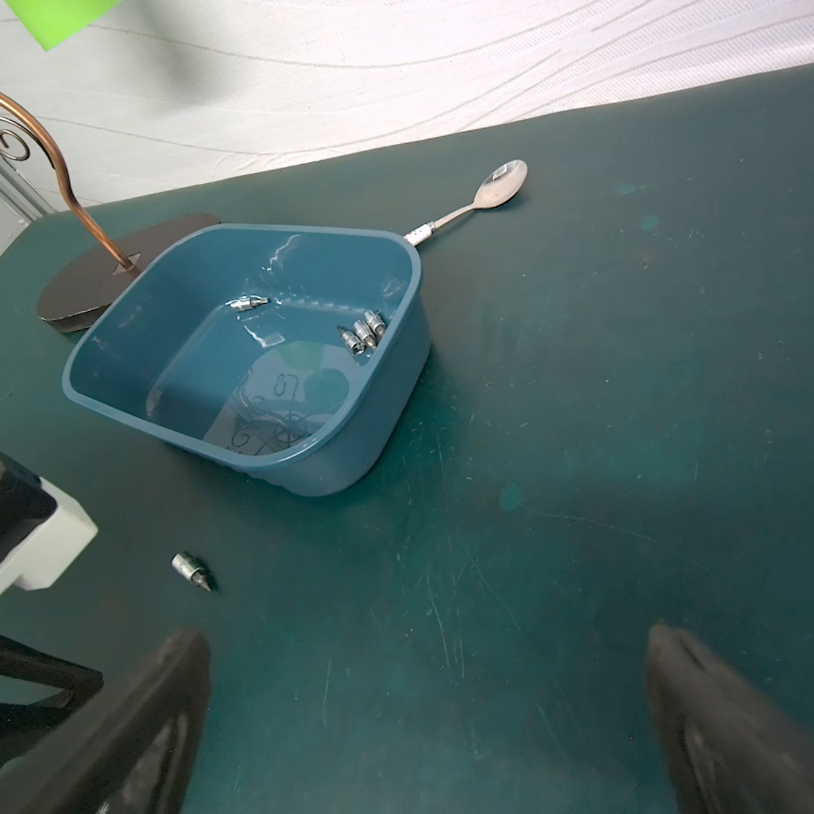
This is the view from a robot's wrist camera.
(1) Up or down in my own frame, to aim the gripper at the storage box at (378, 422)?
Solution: down
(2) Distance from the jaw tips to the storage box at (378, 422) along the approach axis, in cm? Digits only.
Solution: 17.1
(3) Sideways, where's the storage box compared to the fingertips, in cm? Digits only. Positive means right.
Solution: -2.2
